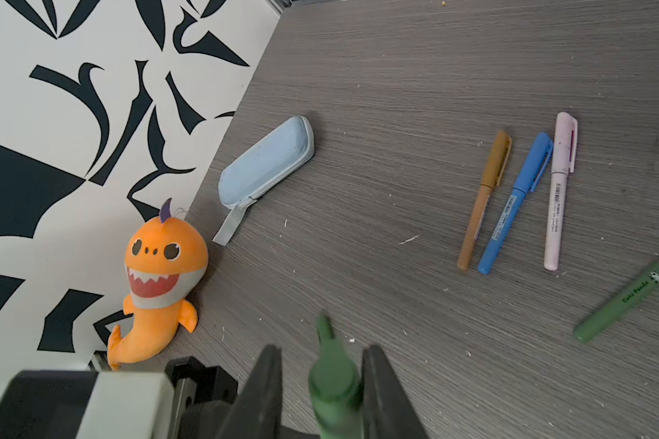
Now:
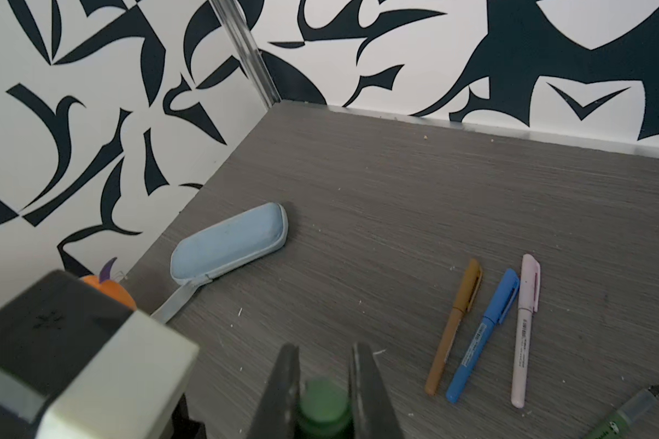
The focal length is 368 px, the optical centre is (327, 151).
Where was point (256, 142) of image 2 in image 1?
[274, 56]
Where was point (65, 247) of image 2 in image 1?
[134, 196]
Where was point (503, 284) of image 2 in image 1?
[534, 150]
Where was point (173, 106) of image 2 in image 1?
[184, 43]
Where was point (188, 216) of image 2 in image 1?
[228, 145]
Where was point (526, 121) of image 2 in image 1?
out of view
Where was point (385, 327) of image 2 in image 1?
[416, 214]
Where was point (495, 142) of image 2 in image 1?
out of view
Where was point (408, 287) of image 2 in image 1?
[436, 172]
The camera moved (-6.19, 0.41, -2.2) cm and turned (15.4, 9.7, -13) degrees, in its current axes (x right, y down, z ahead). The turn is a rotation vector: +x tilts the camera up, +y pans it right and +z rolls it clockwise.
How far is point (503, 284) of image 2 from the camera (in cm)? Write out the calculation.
In image 1: (534, 150)
Lens distortion: small, but non-square pixels can throw off triangulation
Depth by eye ≈ 38.6 cm
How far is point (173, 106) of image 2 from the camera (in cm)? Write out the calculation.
In image 1: (184, 43)
Lens distortion: small, but non-square pixels can throw off triangulation
Depth by eye ≈ 69.5 cm
